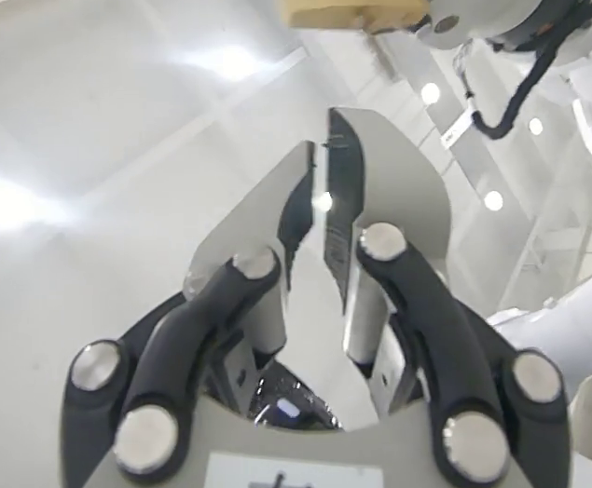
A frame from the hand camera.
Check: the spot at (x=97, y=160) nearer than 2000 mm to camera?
no
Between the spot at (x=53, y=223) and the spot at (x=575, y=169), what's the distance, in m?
approx. 5.823 m
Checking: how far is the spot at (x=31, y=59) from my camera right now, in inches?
approx. 107.9 in
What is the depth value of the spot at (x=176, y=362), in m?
approx. 0.072 m
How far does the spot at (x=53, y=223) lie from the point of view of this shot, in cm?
approx. 284.0 cm
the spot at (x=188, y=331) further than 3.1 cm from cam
yes
